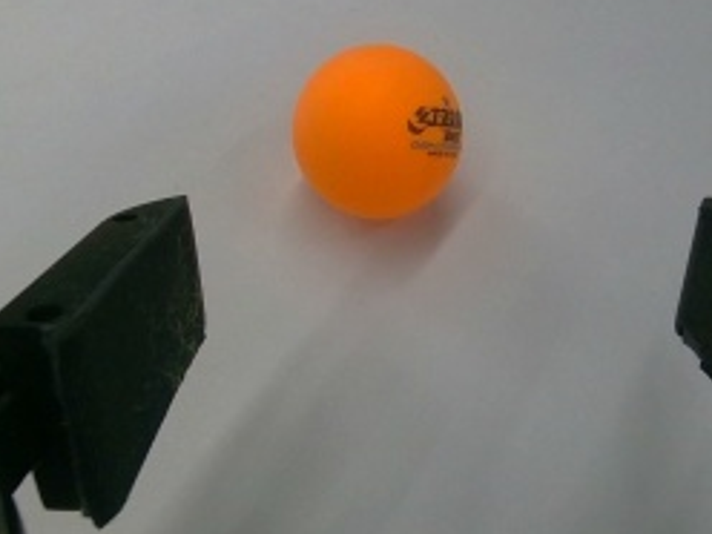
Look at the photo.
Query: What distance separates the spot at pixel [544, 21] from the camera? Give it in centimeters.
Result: about 20.2 cm
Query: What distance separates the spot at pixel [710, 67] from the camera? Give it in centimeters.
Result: about 19.6 cm
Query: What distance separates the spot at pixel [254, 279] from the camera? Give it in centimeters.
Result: about 15.0 cm
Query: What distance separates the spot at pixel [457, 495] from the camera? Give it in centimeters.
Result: about 12.7 cm
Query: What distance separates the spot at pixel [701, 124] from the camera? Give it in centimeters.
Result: about 18.3 cm
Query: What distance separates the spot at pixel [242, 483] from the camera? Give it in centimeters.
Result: about 12.7 cm
